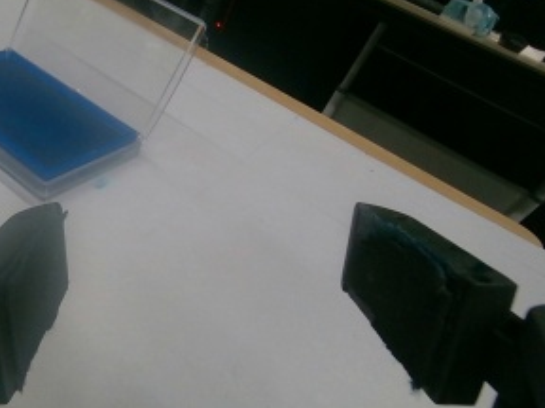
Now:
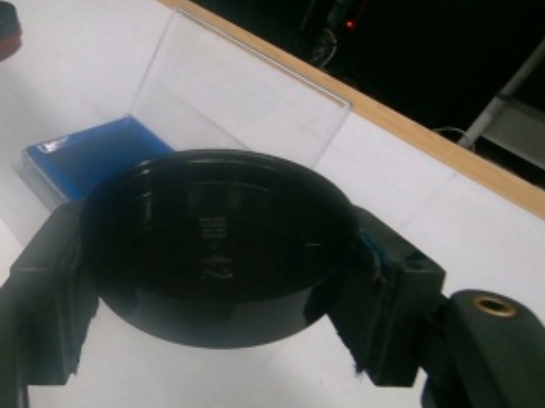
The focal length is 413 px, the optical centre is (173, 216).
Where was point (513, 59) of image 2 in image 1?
[347, 58]
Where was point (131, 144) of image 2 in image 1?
[15, 74]
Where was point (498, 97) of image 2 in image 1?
[338, 90]
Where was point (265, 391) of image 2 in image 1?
[147, 255]
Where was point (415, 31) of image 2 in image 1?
[273, 31]
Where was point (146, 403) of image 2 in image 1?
hidden
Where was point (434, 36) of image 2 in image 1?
[288, 37]
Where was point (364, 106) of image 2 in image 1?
[227, 70]
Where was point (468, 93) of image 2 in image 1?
[317, 87]
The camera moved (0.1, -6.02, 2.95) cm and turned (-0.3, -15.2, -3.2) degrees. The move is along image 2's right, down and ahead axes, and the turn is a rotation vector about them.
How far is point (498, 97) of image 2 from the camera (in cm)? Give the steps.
Match in image 1: (338, 90)
Lens distortion: small
With the camera's turn undone = (338, 90) rotated by (0.3, 15.2, 3.2) degrees = (493, 81)
Shift in y = 81 - 97 = -16 px
Pixels from centre = 81 - 216 = -135 px
Depth = (focal length * move down - pixels from centre * move ahead) / shift = (413 * (-6.02) - (-135) * 2.95) / (-16) = (-2486.26 - (-398.25)) / (-16) = -2088.01 / (-16) = 130.5 cm
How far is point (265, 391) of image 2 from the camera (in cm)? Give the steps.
Match in image 1: (147, 255)
Lens distortion: small
With the camera's turn undone = (147, 255) rotated by (0.3, 15.2, 3.2) degrees = (256, 255)
Shift in y = 255 - 391 = -136 px
Pixels from centre = 255 - 216 = 39 px
Depth = (focal length * move down - pixels from centre * move ahead) / shift = (413 * (-6.02) - 39 * 2.95) / (-136) = (-2486.26 - 115.05) / (-136) = -2601.31 / (-136) = 19.1 cm
